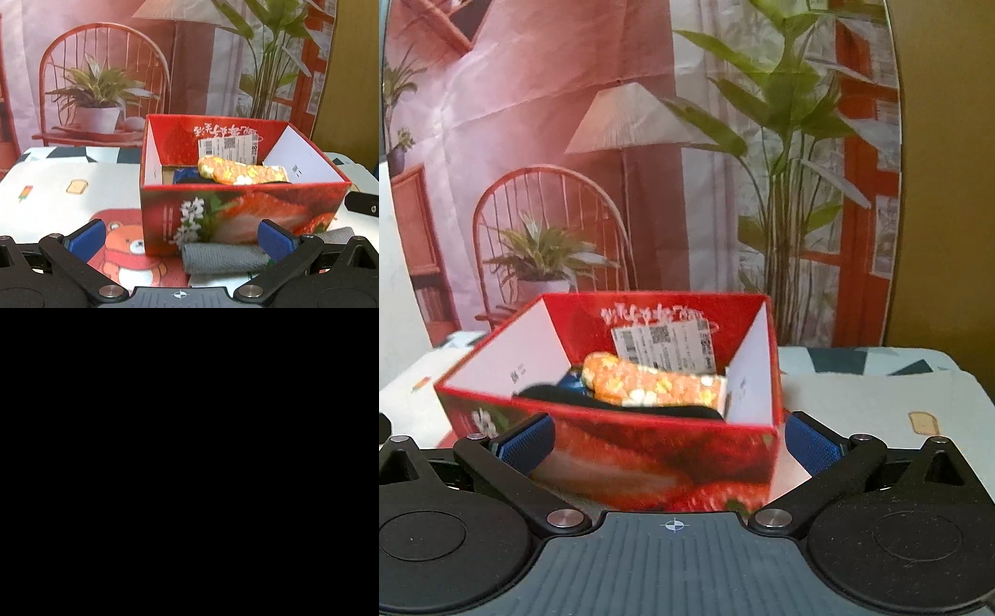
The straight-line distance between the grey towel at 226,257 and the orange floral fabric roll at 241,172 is 19 centimeters.
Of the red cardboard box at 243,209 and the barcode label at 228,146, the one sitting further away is the barcode label.
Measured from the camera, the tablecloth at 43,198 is 39 centimeters away.
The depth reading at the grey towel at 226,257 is 27 centimeters.
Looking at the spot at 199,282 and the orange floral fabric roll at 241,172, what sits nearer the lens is the spot at 199,282.
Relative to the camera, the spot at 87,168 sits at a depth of 49 centimeters.
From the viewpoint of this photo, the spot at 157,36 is 62 centimeters away.
